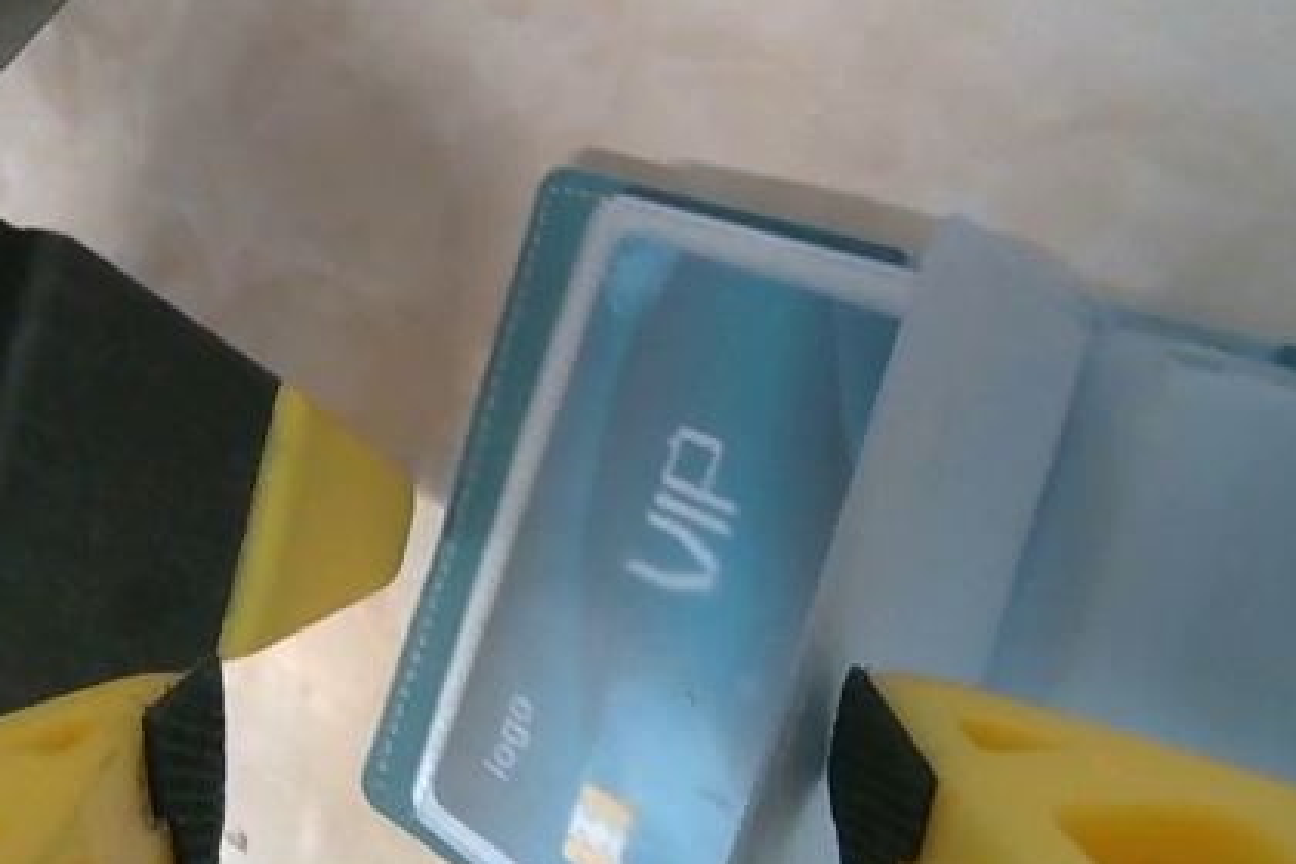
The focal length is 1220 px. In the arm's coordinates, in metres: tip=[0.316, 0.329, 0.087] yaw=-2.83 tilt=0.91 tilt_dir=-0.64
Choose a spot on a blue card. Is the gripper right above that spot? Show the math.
Blue card: pixel (661, 572)
Spot straight below the gripper: (878, 673)
Offset right in the picture ≈ -0.022 m
Offset up in the picture ≈ 0.012 m
Picture right, in the arm's axes = (cos(yaw), sin(yaw)) = (cos(-2.83), sin(-2.83)) = (-0.952, -0.307)
Picture up, in the arm's axes = (-sin(yaw), cos(yaw)) = (0.307, -0.952)
Move = offset right * picture right + offset up * picture up = -0.022 * (-0.952, -0.307) + 0.012 * (0.307, -0.952) = (0.025, -0.005) m
Goal = tip + move = (0.316, 0.329) + (0.025, -0.005) = (0.341, 0.324) m
Length of the move = sqrt(0.025^2 + (-0.005)^2) = 0.025 m
Lined up (within 0.02 m)? 0.025 >= 0.02, so no
